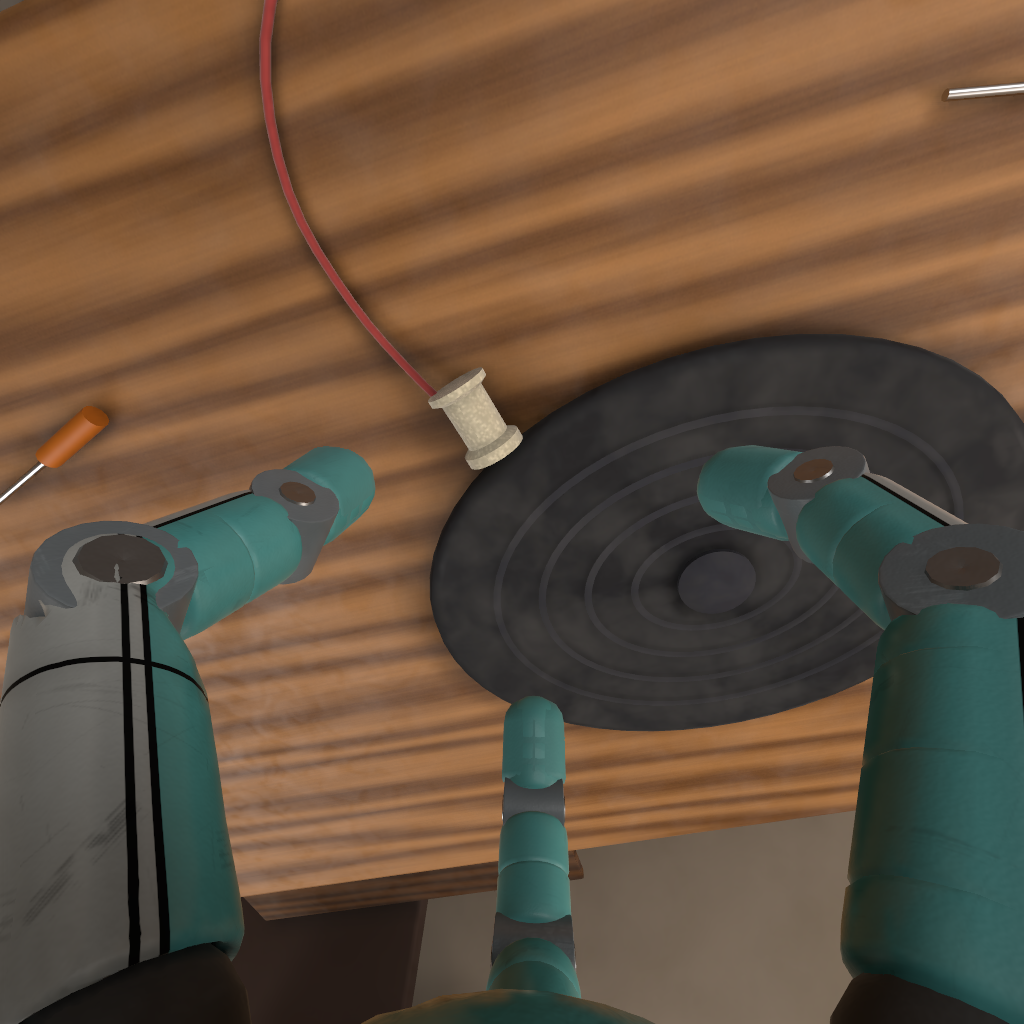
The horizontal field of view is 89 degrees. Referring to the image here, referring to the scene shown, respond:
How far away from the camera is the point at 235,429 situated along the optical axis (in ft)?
1.31

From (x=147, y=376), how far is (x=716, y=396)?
40.8 centimetres

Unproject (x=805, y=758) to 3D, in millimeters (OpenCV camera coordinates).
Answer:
(311, 261, 553)

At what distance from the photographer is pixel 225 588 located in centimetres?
7.9

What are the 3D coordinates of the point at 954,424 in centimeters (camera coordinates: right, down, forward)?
(30.2, -6.0, 35.7)

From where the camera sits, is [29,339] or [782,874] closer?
[29,339]

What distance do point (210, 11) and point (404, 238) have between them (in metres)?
0.15

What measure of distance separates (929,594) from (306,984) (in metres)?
1.75

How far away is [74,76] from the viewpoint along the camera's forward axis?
303 mm

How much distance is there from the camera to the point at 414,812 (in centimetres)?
61.4

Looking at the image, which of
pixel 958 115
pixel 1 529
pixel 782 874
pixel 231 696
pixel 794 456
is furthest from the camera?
pixel 782 874

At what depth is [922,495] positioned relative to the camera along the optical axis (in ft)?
1.25

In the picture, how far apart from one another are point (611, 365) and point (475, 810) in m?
0.52

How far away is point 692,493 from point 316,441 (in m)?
0.29

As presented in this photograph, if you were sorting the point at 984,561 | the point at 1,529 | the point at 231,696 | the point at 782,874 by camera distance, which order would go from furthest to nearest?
1. the point at 782,874
2. the point at 231,696
3. the point at 1,529
4. the point at 984,561

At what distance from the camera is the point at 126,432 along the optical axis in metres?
0.40

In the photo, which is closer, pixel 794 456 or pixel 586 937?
pixel 794 456

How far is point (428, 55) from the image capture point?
0.29 metres

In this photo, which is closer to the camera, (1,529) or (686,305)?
(686,305)

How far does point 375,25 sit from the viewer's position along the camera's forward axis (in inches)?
11.39

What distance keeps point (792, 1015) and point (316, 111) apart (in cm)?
177.9

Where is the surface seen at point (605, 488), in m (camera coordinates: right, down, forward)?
(0.069, -0.017, 0.386)

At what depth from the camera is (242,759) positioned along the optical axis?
0.58 metres
